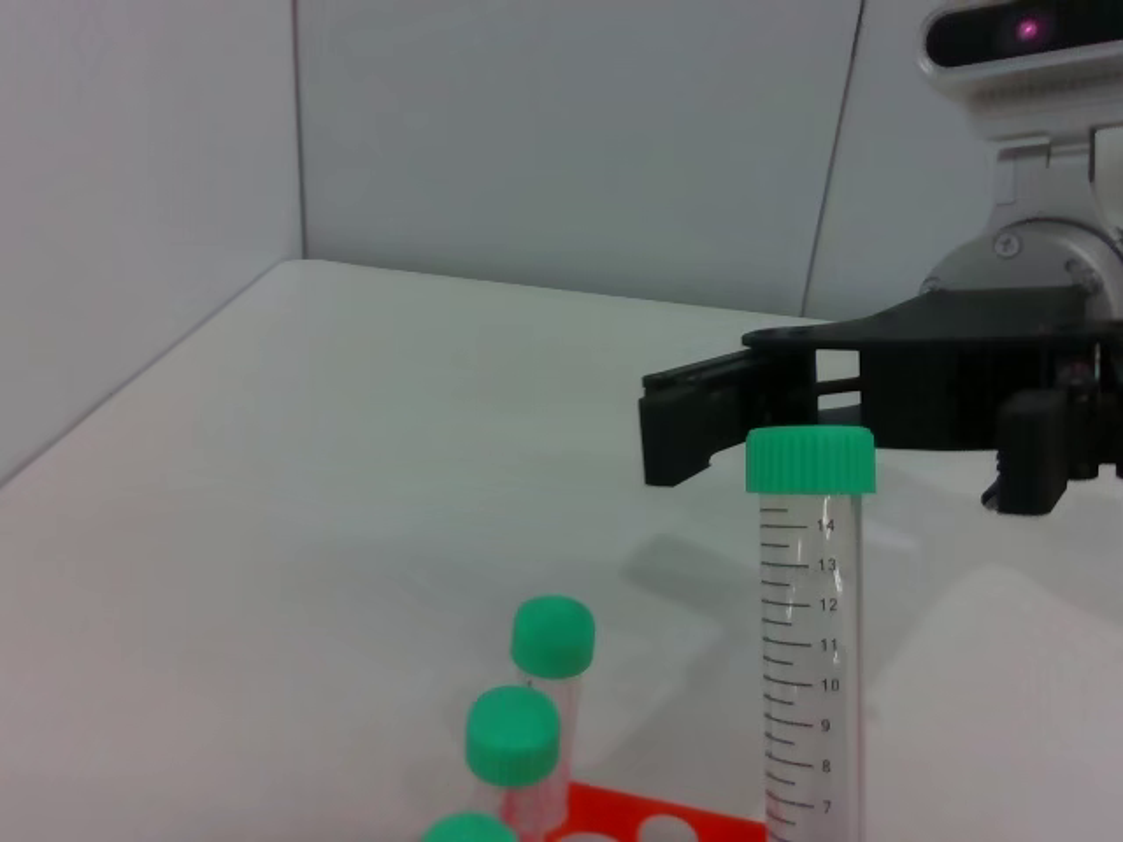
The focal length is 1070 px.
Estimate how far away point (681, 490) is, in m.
0.563
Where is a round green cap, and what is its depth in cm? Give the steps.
Position in the image: (513, 720)
Endpoints: (513, 686), (513, 786)
Apparent span = 786 - 686 = 100 px
Real span ≈ 2.2 cm
Distance = focal length · real span / apparent span = 1070 · 2.2 / 100 = 23.5 cm
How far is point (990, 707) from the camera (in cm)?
43.4
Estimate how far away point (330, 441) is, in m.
0.576
